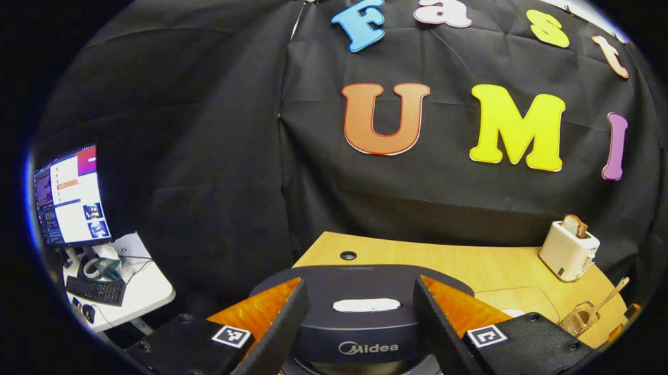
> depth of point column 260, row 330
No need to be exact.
8 cm
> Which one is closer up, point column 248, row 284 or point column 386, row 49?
point column 386, row 49
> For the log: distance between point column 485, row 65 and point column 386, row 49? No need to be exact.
35 cm
